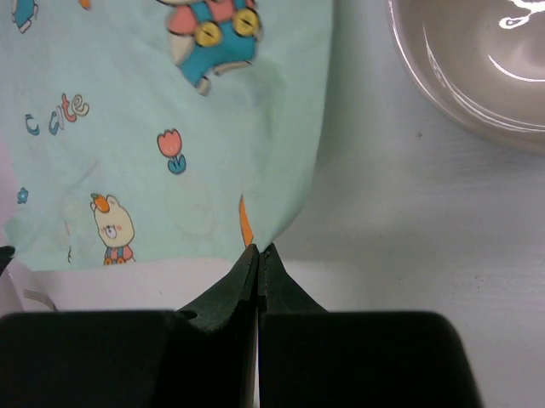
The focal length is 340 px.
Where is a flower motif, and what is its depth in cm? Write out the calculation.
Pixel: (169, 142)
Edge pixels: (166, 131), (173, 156)
Span in the image = √((173 - 166)² + (156 - 131)²) = 26 px
Physical span ≈ 2.2 cm
Distance from the camera = focal length · physical span / span in the image = 340 · 2.2 / 26 = 28.8 cm
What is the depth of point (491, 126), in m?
0.08
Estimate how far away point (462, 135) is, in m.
0.17
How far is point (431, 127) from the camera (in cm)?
17.3
